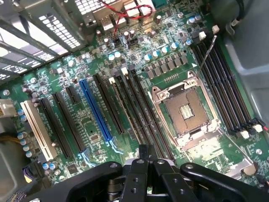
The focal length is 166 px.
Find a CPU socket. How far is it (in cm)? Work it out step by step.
Pixel: (185, 111)
Opposite edges: (174, 85), (199, 141)
Span in pixels = √((199 − 174)² + (141 − 85)²) = 61 px
Actual span ≈ 8.7 cm
Distance = focal length × actual span ÷ span in pixels = 166 × 8.7 ÷ 61 = 23.7 cm
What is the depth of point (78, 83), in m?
0.235
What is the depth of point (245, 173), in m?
0.237
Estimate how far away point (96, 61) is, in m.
0.235
